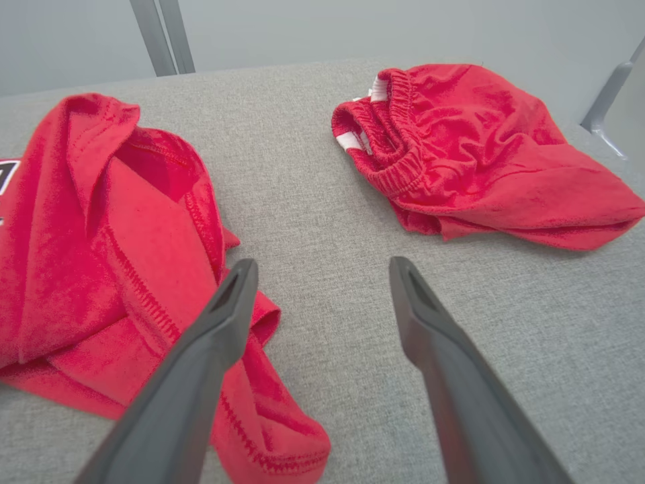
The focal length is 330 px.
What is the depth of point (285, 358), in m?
0.162
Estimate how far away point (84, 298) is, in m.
0.143
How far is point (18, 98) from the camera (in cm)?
34.2
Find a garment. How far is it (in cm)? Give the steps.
Pixel: (452, 140)
Edges: (379, 73), (557, 247)
Span in the image = √((557 − 379)² + (247 − 73)²) = 249 px
Actual span ≈ 16.6 cm
Distance = focal length × actual span / span in the image = 330 × 16.6 / 249 = 22.0 cm
